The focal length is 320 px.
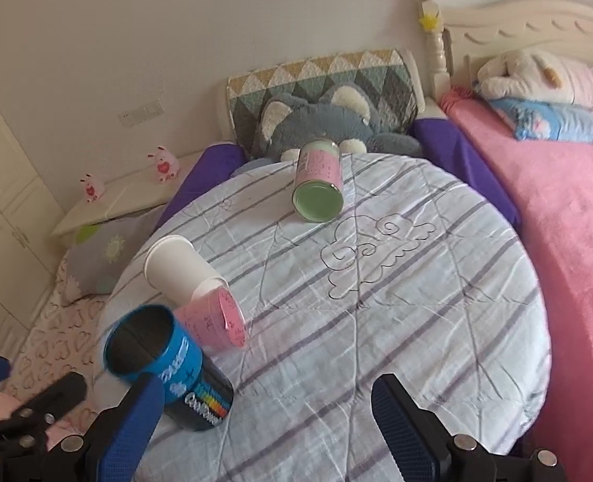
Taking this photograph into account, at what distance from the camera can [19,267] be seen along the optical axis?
1.43m

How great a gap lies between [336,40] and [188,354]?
1.30m

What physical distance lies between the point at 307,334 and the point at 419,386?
0.394 feet

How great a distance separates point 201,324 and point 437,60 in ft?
4.23

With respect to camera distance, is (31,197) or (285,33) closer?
(285,33)

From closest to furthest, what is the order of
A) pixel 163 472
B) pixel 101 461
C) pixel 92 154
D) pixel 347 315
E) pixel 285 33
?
pixel 101 461 < pixel 163 472 < pixel 347 315 < pixel 285 33 < pixel 92 154

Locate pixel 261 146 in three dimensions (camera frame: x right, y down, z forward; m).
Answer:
(-0.115, -0.336, 1.104)

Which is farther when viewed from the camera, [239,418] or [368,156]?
[368,156]

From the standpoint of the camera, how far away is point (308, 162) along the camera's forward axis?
0.44m

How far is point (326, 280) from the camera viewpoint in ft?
1.17

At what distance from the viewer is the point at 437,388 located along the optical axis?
23.0cm

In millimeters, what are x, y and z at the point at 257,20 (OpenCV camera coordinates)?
(-130, -905, 1088)

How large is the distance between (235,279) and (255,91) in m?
0.96

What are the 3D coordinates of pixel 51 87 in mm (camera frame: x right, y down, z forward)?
(-1289, -929, 1260)

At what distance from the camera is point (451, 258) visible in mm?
337

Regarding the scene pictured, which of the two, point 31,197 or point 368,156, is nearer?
point 368,156

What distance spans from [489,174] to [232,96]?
0.92 m

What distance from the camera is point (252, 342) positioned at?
12.34 inches

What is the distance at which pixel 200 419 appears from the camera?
23.1 centimetres

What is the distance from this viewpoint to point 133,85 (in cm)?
129.5

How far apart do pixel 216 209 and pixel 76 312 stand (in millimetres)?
1048

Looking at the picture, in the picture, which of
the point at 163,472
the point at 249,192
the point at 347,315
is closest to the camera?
the point at 163,472

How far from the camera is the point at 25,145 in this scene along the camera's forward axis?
58.79 inches
